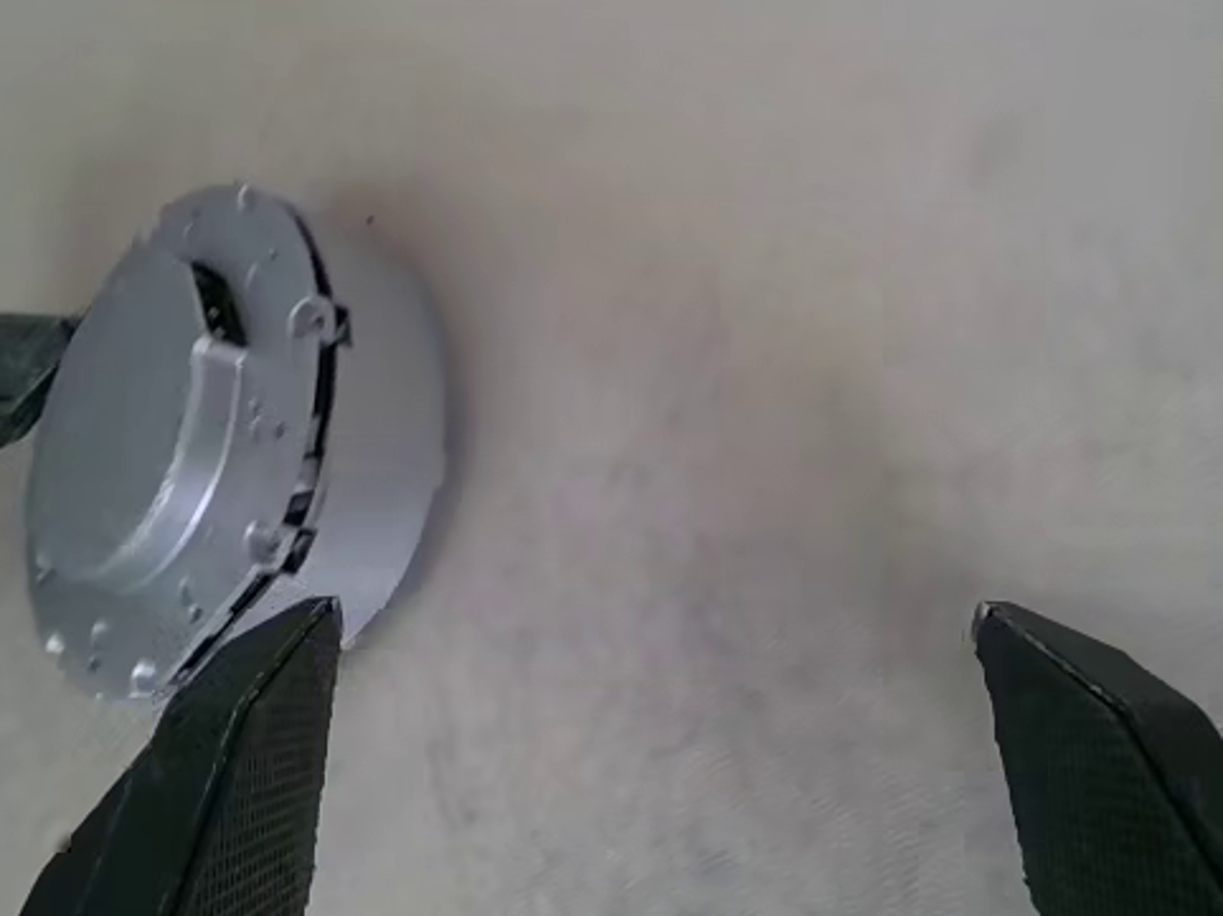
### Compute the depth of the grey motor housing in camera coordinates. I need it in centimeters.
The camera is 15.5 centimeters from the grey motor housing.

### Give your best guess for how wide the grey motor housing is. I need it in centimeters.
It's about 7.2 centimeters across.

